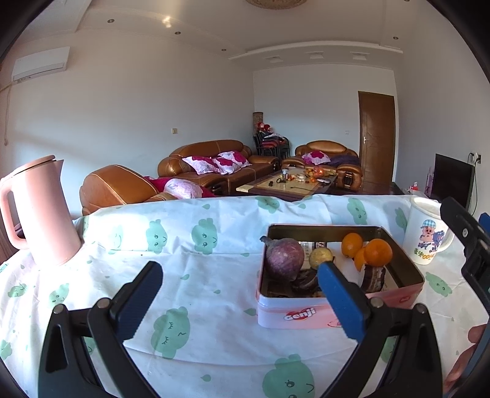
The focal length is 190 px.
the depth at the purple round fruit @ x=284, y=254? Write numbers in words.
One hundred ninety-six millimetres

between the pink rectangular biscuit tin and the yellowish fruit @ x=322, y=254 which is further from camera
The yellowish fruit

Let's figure out how wide the purple round fruit @ x=284, y=254 is. Write numbers in words.
Forty-four millimetres

